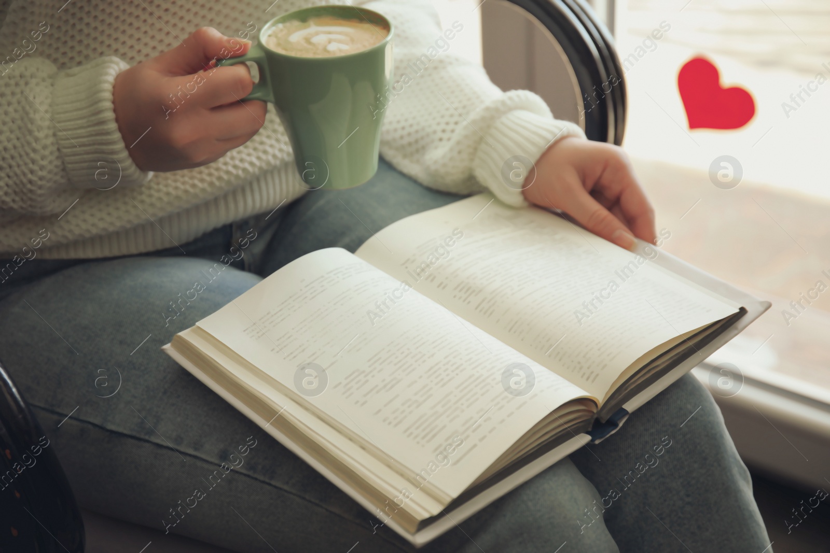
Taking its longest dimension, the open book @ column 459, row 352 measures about 30.6 centimeters.
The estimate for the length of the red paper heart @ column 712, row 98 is 7.1 centimeters.
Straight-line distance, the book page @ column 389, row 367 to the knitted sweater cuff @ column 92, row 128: 21.2 centimeters.
